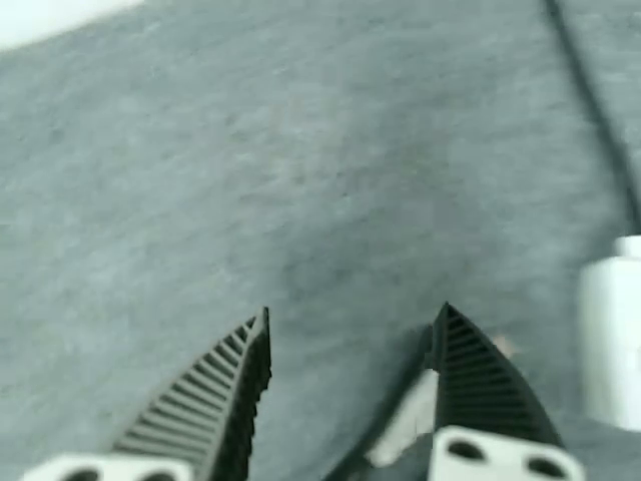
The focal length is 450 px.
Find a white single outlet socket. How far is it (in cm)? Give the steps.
Position in the image: (611, 341)
Opposite edges: (608, 257), (608, 424)
Span in pixels = 424 - 257 = 167 px
Real span ~ 4.9 cm
Depth = focal length * real span / span in pixels = 450 * 4.9 / 167 = 13.2 cm
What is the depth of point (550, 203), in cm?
16.1
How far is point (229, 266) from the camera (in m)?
0.169
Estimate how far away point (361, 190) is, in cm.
17.1
